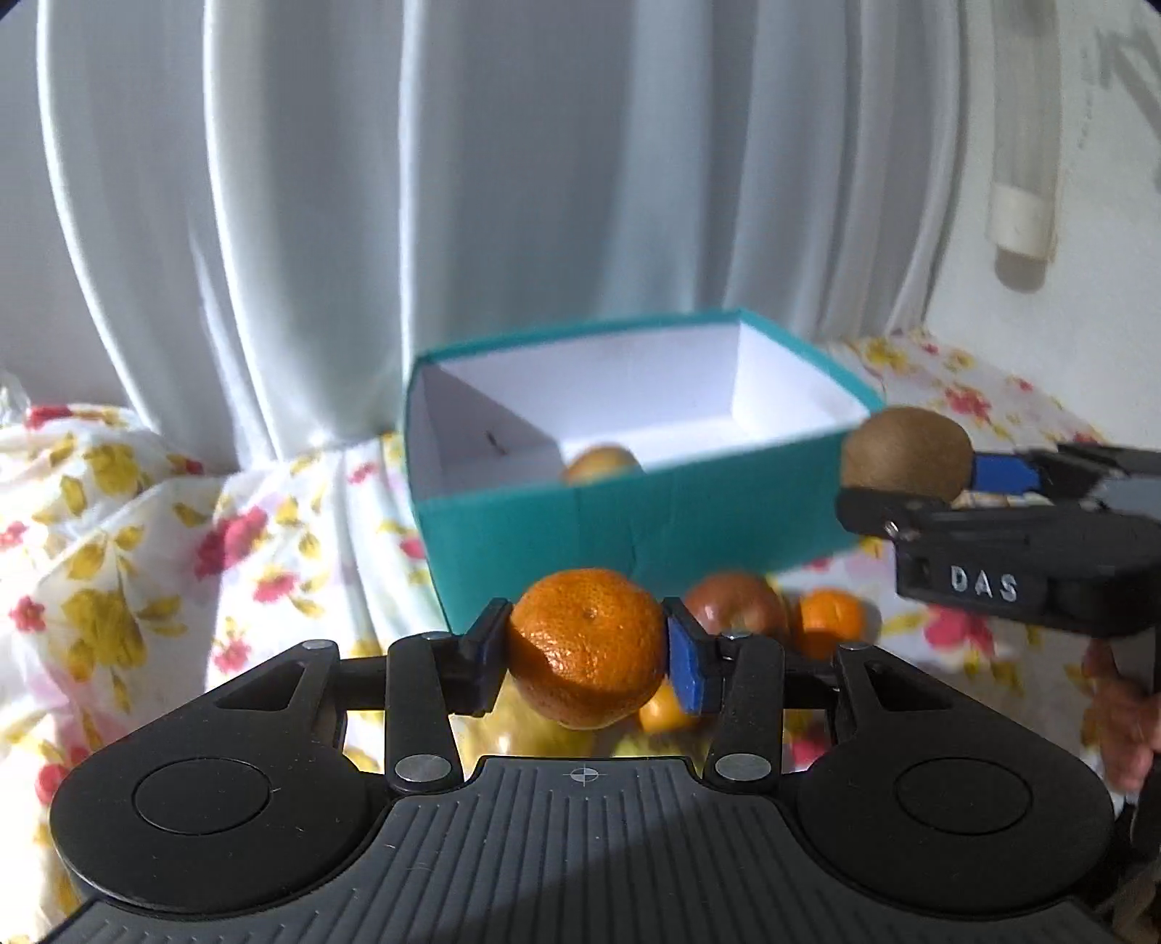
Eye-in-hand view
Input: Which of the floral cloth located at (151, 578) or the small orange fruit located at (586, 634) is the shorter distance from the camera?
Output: the small orange fruit
